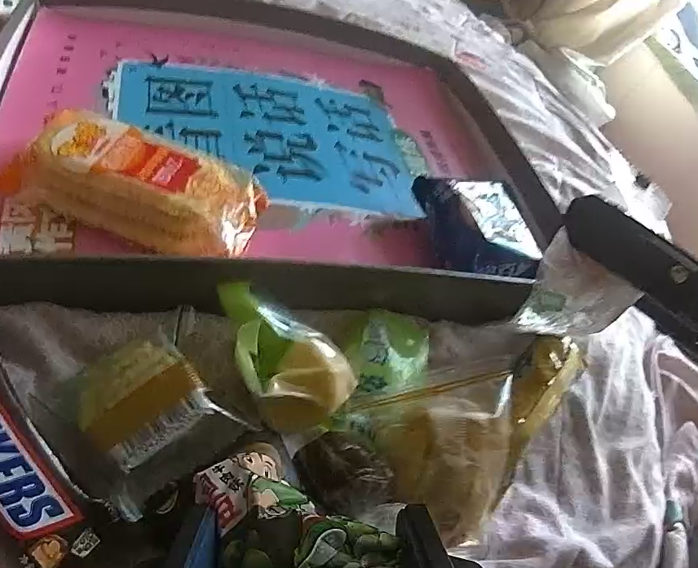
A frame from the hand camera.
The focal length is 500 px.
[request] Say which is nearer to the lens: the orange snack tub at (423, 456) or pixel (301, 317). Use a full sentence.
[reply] I can't find the orange snack tub in this picture.
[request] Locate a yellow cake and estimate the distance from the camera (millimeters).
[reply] (141, 405), 125 millimetres
